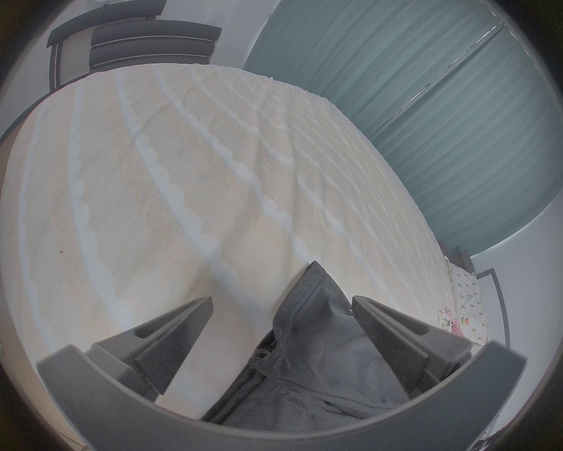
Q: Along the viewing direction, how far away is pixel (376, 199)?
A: 356 millimeters
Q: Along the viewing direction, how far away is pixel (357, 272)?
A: 189 millimeters
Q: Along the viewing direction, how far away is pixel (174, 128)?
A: 142 millimeters
